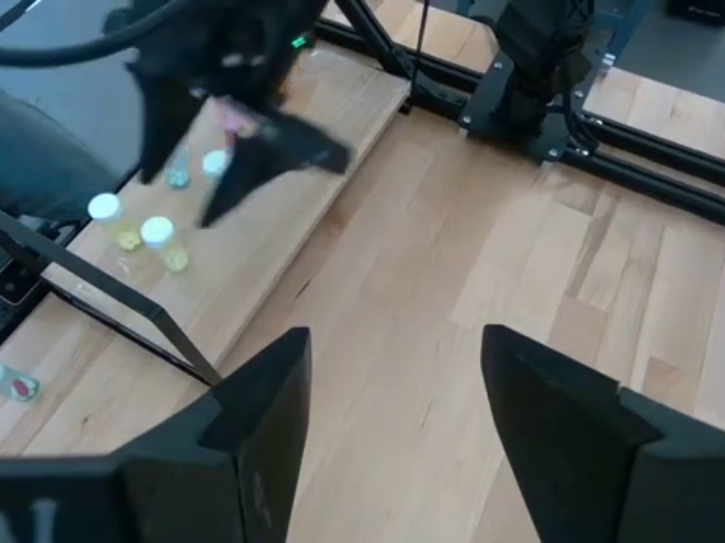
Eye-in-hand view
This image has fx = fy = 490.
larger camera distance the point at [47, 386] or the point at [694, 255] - The point at [694, 255].
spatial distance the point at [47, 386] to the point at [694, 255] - 67.4 centimetres.
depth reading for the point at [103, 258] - 46.9 centimetres.
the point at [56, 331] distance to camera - 48.3 centimetres.
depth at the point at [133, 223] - 48.6 centimetres.
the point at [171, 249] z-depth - 44.4 centimetres.
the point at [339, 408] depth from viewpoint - 45.2 centimetres.
